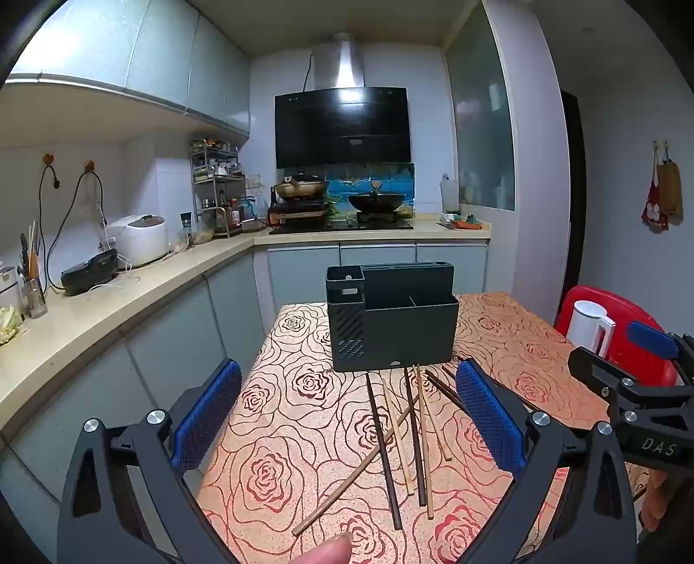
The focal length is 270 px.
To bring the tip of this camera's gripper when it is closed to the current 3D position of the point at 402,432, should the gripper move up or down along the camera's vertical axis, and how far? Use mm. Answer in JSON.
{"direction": "down", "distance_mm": 151}

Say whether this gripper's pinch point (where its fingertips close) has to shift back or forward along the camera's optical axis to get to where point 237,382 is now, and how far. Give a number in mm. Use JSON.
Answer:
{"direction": "back", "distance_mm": 27}

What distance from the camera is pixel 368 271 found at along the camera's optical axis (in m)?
0.42

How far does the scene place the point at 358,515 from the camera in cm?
19.6

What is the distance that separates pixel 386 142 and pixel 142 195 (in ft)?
4.63

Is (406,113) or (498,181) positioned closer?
(498,181)

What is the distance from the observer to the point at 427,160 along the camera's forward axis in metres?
1.58

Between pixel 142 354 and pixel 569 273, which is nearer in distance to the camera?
pixel 142 354

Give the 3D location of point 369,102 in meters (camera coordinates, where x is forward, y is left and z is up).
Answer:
(1.364, -0.141, 1.148)

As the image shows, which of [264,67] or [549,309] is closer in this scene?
[549,309]

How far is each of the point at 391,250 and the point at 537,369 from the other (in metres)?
0.94

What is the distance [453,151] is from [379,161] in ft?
1.79

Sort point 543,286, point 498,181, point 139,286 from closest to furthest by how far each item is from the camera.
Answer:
point 139,286
point 543,286
point 498,181

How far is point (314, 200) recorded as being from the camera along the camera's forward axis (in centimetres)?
138.2

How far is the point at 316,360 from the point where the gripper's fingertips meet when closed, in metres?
0.36

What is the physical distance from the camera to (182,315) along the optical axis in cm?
71.4

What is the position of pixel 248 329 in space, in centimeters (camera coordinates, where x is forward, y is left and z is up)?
(122.5, 47.3, -20.2)

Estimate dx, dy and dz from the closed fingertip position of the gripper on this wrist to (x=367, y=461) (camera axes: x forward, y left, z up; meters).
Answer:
(0.128, -0.024, -0.164)

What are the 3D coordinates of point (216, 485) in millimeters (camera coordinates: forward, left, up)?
(218, 150, -227)

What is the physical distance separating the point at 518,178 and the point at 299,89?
4.858 feet

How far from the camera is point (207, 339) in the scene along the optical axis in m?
0.85

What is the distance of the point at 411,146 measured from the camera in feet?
5.11

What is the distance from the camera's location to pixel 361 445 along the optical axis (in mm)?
288

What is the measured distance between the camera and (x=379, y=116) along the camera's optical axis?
139.5 cm

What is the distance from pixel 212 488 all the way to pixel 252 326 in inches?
43.67

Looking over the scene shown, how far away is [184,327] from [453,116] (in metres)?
1.92

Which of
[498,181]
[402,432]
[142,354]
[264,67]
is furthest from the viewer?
[264,67]
